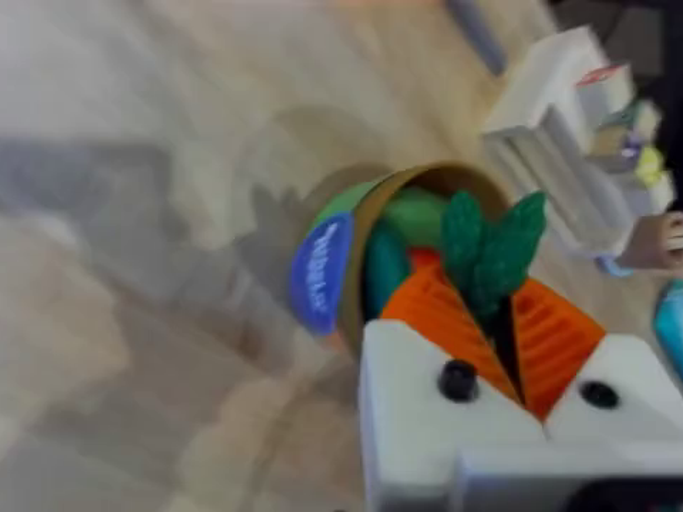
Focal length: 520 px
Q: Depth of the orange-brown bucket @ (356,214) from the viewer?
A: 28.7 cm
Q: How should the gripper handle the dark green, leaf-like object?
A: The gripper should hold it gently but securely, so that it is neither crushed nor dropped.
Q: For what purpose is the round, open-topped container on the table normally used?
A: It is normally used to hold and store small items.
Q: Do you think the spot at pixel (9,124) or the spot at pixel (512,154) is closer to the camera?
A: the spot at pixel (9,124)
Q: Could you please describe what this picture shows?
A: The picture shows a white gripper with orange ridged pads and a dark green, leaf-like object at its tips, positioned over a brown-rimmed container of colourful items on a pale, marbled surface, with blurred objects in the background.
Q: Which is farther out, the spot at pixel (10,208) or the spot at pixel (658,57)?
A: the spot at pixel (658,57)
